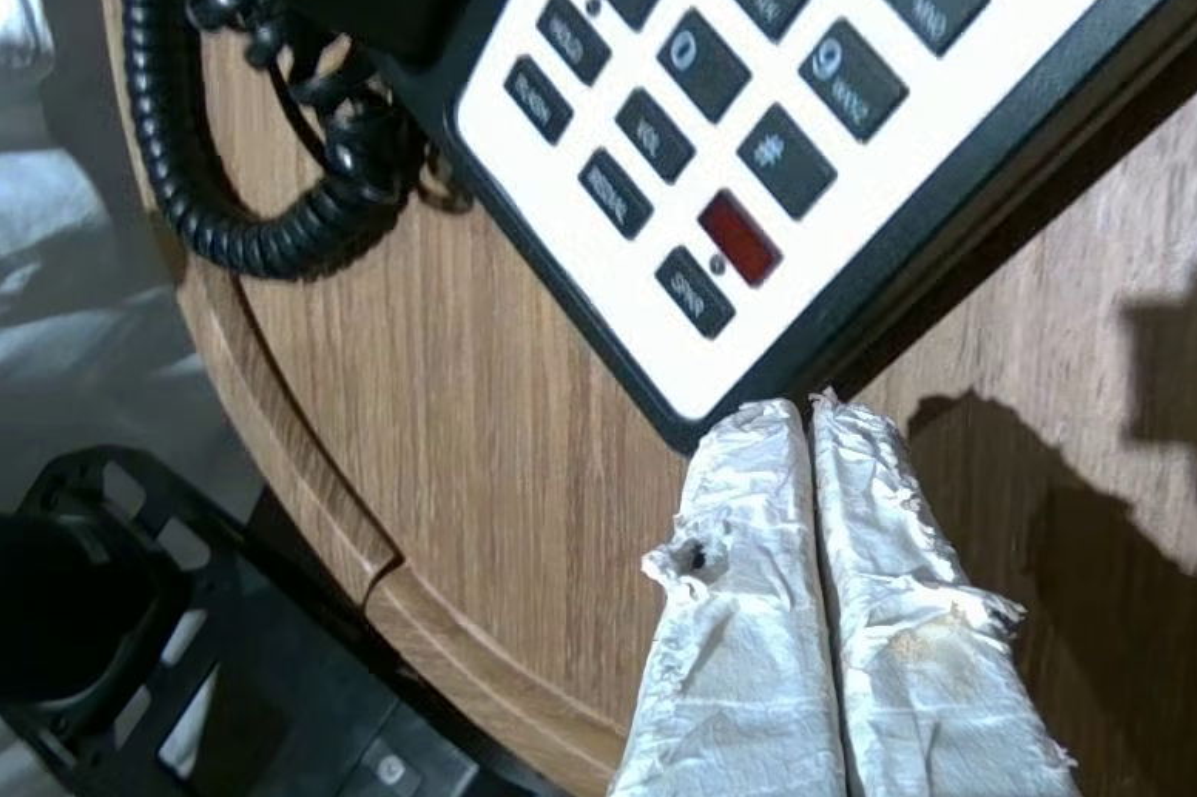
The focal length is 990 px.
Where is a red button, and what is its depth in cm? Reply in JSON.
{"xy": [731, 228], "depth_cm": 15.6}
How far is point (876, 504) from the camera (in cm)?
10.3
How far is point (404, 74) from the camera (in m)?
0.186
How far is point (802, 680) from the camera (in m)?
0.086
